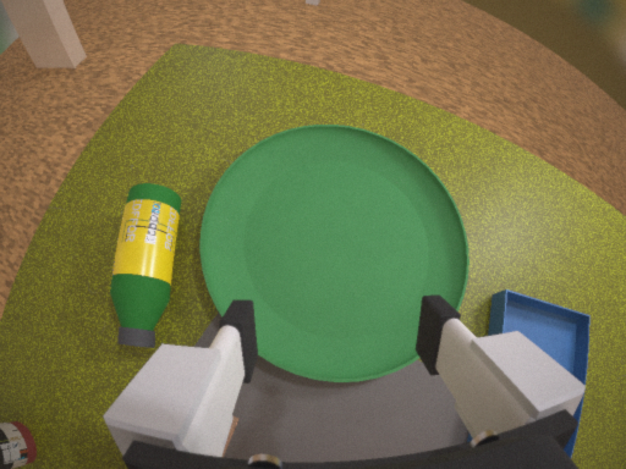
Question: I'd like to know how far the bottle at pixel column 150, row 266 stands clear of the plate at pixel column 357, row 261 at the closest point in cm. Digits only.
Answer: 2.2

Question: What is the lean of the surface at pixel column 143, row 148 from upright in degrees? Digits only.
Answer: 90

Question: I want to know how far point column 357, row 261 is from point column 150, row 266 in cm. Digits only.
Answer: 16.9

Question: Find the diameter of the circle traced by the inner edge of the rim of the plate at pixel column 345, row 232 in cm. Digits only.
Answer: 23.4

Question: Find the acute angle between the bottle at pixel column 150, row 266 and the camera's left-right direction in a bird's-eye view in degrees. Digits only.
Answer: 88

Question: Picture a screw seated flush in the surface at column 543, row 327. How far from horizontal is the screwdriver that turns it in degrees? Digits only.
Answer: 90

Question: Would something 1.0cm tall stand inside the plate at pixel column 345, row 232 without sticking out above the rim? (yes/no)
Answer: Yes.

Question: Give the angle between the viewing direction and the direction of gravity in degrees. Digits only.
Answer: 23

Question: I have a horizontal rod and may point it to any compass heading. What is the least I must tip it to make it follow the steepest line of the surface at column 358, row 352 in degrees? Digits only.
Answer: 19

